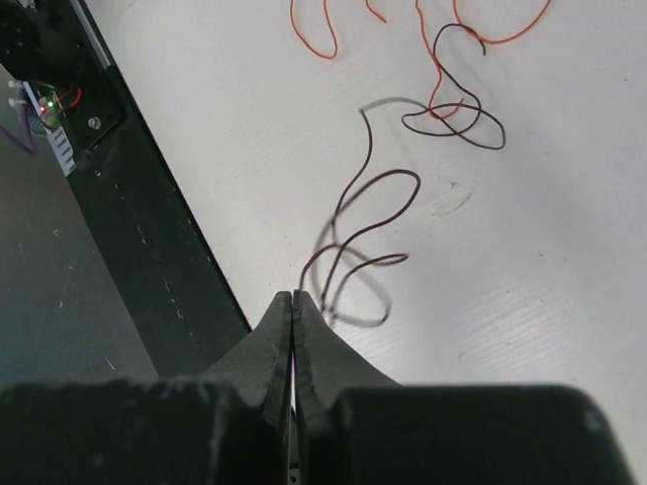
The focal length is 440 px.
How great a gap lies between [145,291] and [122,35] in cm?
28.4

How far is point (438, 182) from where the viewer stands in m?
0.372

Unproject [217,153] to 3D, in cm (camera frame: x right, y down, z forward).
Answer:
(-10.8, -9.1, 43.5)

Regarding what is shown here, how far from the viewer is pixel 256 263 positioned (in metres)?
0.431

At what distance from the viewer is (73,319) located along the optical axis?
1.700 feet

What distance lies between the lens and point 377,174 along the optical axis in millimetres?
386

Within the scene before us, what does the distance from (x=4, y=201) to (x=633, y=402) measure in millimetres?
709

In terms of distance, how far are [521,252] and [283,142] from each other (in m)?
0.227

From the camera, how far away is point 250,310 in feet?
1.431

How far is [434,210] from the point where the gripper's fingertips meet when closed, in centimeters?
25.2

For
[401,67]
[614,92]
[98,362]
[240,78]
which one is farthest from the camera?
[98,362]

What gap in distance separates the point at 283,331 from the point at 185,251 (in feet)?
1.254

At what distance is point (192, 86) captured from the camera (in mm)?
439

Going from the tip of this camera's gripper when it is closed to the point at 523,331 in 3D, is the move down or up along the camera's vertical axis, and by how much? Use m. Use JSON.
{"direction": "down", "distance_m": 0.054}

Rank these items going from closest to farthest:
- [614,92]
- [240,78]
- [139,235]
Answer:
[614,92] → [240,78] → [139,235]

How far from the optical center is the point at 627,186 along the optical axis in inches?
12.97

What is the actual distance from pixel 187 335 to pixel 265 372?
417 millimetres

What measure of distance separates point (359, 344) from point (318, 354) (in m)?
0.326

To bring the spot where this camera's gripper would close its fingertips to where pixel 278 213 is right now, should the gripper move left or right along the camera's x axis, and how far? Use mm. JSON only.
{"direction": "left", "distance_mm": 33}

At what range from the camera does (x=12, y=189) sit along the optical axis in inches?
21.25

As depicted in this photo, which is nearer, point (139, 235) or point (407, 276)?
point (407, 276)

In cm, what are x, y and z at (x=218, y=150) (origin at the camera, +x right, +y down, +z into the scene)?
(-10.7, -9.4, 43.4)

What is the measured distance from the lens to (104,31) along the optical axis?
47.3 cm

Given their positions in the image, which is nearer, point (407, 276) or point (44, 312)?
point (407, 276)

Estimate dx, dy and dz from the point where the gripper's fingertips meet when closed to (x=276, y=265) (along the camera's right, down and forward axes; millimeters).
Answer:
(-36, 4, 275)

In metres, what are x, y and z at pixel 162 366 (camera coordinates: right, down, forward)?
(-0.183, 0.139, 0.478)

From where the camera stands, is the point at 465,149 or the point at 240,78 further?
the point at 240,78
